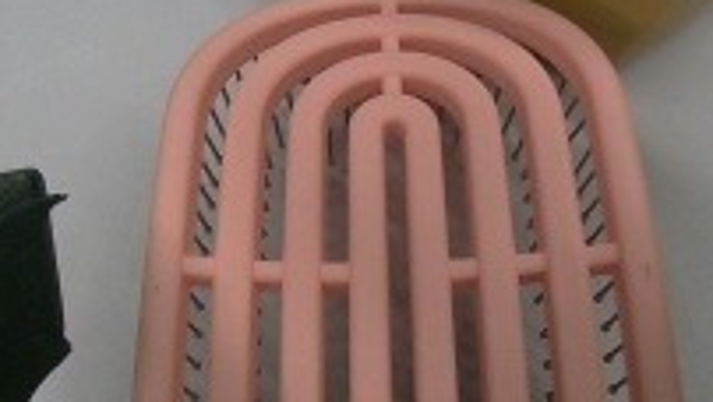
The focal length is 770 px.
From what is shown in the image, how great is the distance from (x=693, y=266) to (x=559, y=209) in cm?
5.0

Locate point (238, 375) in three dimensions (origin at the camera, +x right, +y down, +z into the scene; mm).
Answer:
(-16, 23, 103)

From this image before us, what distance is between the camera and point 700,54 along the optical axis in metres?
0.16

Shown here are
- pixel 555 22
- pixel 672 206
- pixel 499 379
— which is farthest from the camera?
pixel 672 206

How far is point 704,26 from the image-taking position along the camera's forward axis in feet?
0.55

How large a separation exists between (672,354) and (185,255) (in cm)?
6.8

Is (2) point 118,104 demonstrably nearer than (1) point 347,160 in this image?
No

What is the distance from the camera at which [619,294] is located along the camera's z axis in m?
0.10

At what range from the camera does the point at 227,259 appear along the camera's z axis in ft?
0.36

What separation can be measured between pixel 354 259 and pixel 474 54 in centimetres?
4.1

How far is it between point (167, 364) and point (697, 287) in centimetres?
9.8

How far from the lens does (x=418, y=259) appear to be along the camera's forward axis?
0.11 m

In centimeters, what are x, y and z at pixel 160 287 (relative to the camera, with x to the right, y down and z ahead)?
(-2.7, 1.2, 10.8)

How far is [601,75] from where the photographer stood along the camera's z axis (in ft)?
0.39

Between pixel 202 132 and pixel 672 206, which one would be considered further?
pixel 672 206

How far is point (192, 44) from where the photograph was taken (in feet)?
0.55

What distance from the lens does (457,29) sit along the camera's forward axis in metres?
0.13
